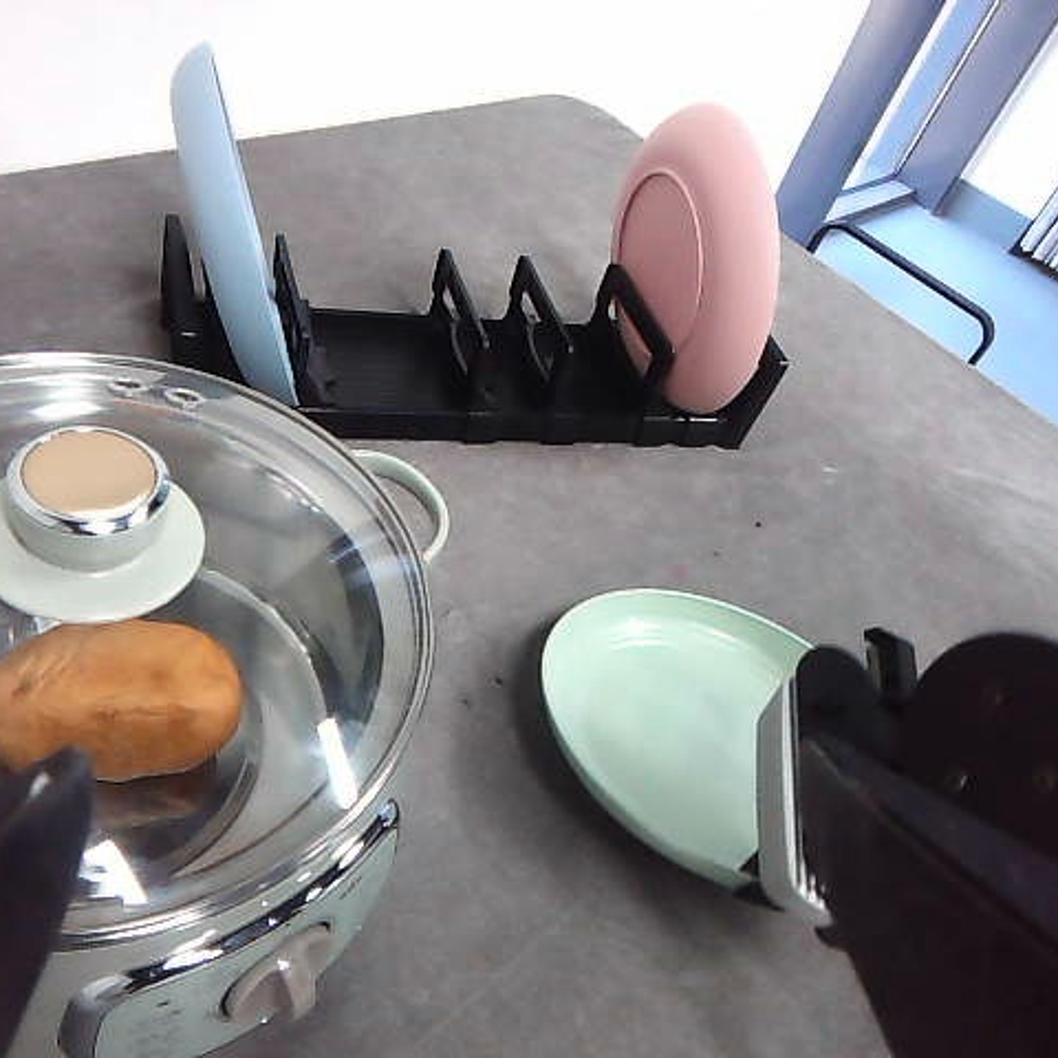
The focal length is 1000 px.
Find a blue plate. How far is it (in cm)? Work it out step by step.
Location: (228, 221)
Edges: (190, 239), (257, 222)
Size in pixels = √((257 − 190)² + (239 − 222)²) = 69 px
True size ≈ 3.5 cm
Distance from the camera = focal length × true size ÷ size in pixels = 1000 × 3.5 ÷ 69 = 50.7 cm
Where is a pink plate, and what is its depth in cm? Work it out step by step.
Location: (695, 254)
Edges: (695, 104), (695, 413)
Size in pixels = 413 − 104 = 309 px
True size ≈ 19.6 cm
Distance from the camera = focal length × true size ÷ size in pixels = 1000 × 19.6 ÷ 309 = 63.4 cm
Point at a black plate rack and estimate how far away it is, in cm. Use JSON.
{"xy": [457, 378], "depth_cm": 69.8}
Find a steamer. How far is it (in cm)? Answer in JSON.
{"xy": [82, 708], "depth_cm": 36.1}
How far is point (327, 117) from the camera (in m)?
0.945
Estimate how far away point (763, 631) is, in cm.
58.2
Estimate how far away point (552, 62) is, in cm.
111.1
